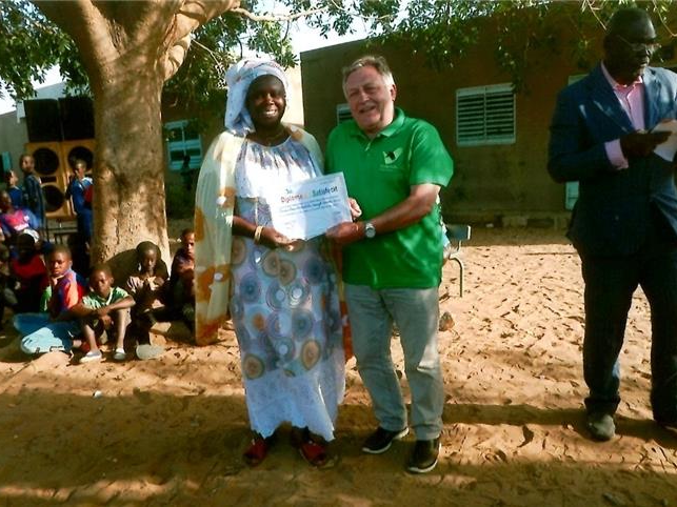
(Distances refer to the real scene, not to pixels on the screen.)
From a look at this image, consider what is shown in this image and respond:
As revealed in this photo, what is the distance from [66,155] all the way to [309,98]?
5540 mm

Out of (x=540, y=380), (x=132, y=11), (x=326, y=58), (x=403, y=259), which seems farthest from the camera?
(x=326, y=58)

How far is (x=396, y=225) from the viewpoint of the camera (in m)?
2.45

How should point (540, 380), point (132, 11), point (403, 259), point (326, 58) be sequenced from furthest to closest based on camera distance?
1. point (326, 58)
2. point (132, 11)
3. point (540, 380)
4. point (403, 259)

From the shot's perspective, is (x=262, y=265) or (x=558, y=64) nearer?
(x=262, y=265)

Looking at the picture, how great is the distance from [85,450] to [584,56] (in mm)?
8713

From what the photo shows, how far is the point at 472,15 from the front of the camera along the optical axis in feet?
32.3

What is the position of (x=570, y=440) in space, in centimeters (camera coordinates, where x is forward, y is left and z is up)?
(290, -109, -88)

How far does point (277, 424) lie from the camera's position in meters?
2.85

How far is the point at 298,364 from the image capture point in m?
2.70

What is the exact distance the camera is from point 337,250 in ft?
9.16

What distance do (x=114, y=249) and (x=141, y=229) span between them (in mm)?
272

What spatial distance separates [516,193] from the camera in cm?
1097

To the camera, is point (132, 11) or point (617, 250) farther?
point (132, 11)

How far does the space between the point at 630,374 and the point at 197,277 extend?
2.59m

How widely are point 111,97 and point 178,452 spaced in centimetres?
308

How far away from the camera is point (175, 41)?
530 centimetres

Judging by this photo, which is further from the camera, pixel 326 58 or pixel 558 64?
pixel 326 58

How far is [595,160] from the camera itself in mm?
2505

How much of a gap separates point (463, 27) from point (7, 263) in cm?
737

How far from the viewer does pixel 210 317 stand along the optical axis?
2734 mm

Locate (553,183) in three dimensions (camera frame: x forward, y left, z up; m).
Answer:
(10.57, -3.70, 1.21)

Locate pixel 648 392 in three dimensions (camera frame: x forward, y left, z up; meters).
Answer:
(3.35, -1.69, -0.76)
